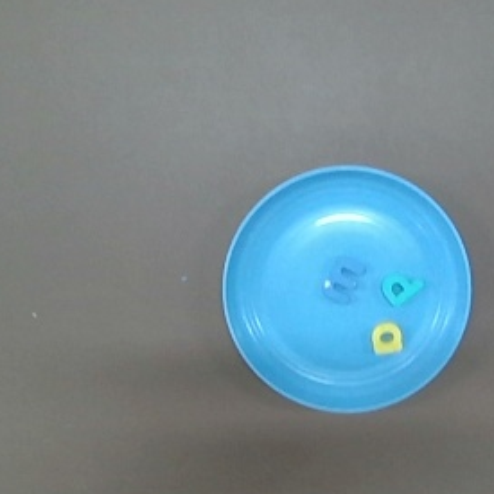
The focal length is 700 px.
Estimate the blue plate at (345,266)'s real width, not how big it looks in the image. (Unit: millimetres) Answer in JSON.
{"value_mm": 196}
So how far away from us is the blue plate at (345,266) in this picture in millimetres? Answer in JSON.
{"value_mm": 567}
